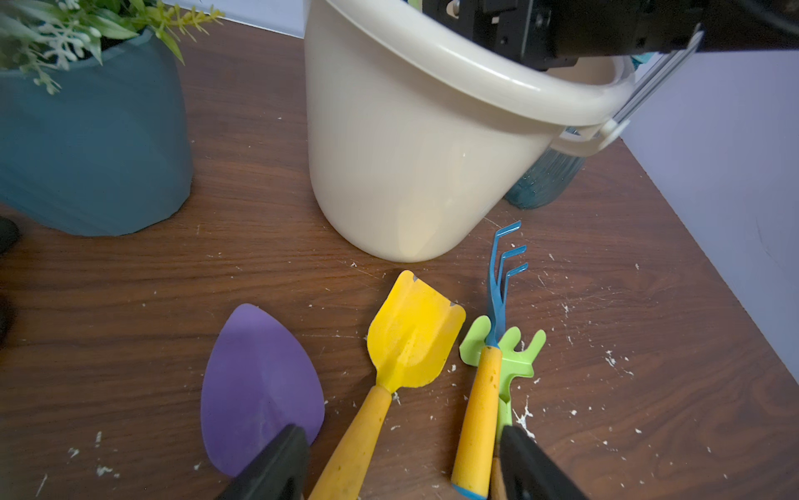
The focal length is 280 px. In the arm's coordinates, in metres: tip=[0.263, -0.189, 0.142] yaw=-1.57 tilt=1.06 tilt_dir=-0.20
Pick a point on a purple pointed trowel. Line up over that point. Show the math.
Purple pointed trowel: at (262, 389)
Where the gripper would land: (345, 440)
Offset right in the picture: about -0.055 m
Offset up in the picture: about 0.028 m
Picture right, in the arm's axes = (cos(yaw), sin(yaw)) = (cos(-1.57), sin(-1.57)) = (0.001, -1.000)
Picture up, in the arm's axes = (-sin(yaw), cos(yaw)) = (1.000, 0.001)
Move = offset right * picture right + offset up * picture up = -0.055 * (0.001, -1.000) + 0.028 * (1.000, 0.001) = (0.028, 0.055) m
Goal = tip + move = (0.263, -0.189) + (0.028, 0.055) = (0.291, -0.134) m
Length of the move = sqrt(0.028^2 + 0.055^2) = 0.062 m
Lined up before moving (within 0.02 m)? 0.062 >= 0.02, so no
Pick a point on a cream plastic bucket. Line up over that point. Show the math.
Cream plastic bucket: at (434, 120)
Where the gripper would land: (345, 440)
Offset right in the picture: about 0.006 m
Offset up in the picture: about 0.120 m
Picture right, in the arm's axes = (cos(yaw), sin(yaw)) = (cos(-1.57), sin(-1.57)) = (0.001, -1.000)
Picture up, in the arm's axes = (-sin(yaw), cos(yaw)) = (1.000, 0.001)
Move = offset right * picture right + offset up * picture up = 0.006 * (0.001, -1.000) + 0.120 * (1.000, 0.001) = (0.120, -0.006) m
Goal = tip + move = (0.263, -0.189) + (0.120, -0.006) = (0.383, -0.195) m
Length of the move = sqrt(0.120^2 + (-0.006)^2) = 0.120 m
Lined up before moving (within 0.02 m)? 0.120 >= 0.02, so no
